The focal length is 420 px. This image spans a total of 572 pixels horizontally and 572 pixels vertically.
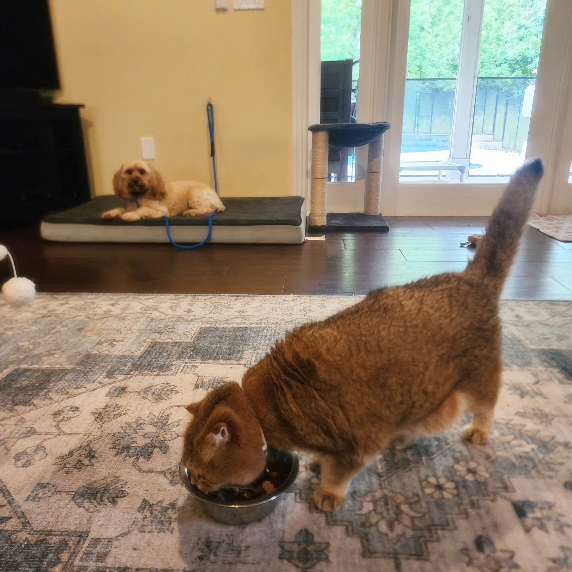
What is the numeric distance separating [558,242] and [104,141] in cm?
367

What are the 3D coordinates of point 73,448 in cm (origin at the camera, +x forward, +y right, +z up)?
(114, -58, -44)

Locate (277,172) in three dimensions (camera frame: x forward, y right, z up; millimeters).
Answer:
(3674, -78, 990)

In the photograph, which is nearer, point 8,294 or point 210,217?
point 8,294

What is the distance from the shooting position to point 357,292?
2113mm

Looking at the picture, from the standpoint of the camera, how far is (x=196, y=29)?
3.34 metres

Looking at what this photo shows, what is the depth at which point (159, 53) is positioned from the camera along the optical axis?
3.41 meters

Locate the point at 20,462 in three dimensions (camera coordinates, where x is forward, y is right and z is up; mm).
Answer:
(1100, -691, -460)

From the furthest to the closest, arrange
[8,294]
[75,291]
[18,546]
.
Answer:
[75,291]
[8,294]
[18,546]

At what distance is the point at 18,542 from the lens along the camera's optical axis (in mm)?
888

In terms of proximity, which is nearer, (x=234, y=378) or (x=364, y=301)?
(x=364, y=301)

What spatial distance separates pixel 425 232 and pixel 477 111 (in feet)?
4.00

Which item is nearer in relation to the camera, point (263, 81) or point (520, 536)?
point (520, 536)

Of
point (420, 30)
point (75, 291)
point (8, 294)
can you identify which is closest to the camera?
point (8, 294)

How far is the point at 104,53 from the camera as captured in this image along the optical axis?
3467mm

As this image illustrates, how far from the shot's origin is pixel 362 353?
2.86 ft

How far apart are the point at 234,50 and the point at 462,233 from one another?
2301mm

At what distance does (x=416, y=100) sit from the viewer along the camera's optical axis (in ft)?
11.5

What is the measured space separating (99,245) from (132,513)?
96.3 inches

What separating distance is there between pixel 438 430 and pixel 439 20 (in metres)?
3.41

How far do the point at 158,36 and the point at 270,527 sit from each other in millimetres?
3652

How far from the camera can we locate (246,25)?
10.8ft

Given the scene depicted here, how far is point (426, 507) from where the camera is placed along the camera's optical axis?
0.96 metres
